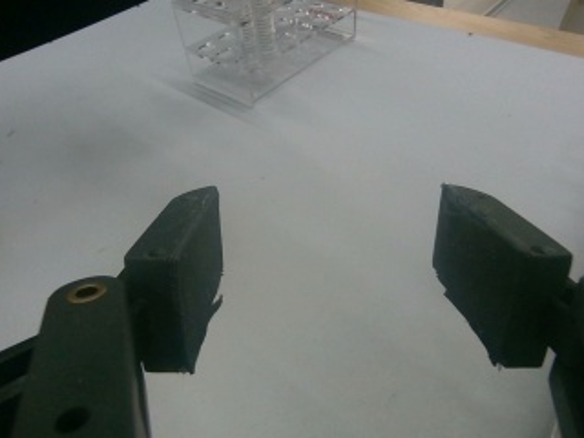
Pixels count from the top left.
(1) Would you say pixel 196,272 lies more than 16 cm from where the camera is? Reply YES or NO.
Solution: NO
(2) Tell me how far into the scene pixel 546,166 sits, measured from the camera. Roughly is fine.
Solution: 26 cm
(3) Is pixel 479,283 set back farther from the camera than pixel 225,44? Reply YES or NO.
Solution: NO
(4) Let me know the depth of pixel 336,272. Roughly is fine.
Solution: 22 cm
(5) Camera-to-pixel 298,385 range? Roughly is fine.
Solution: 18 cm
(6) Tell me how far into the scene pixel 521,249 sits, measured from the camera. Roughly is fine.
Solution: 7 cm
(7) How far are pixel 521,249 and pixel 225,44 from each other? Roughly is fine.
Solution: 31 cm
(8) Straight-line distance, pixel 336,272 to pixel 546,166? Roughly is fine.
Solution: 17 cm
